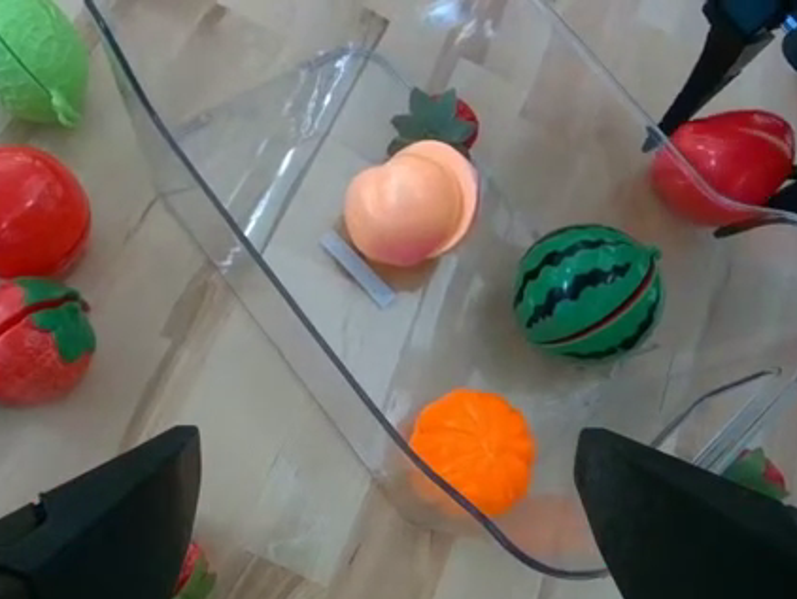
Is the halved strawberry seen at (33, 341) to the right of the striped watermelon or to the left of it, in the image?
left
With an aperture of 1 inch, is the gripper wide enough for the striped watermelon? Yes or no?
no
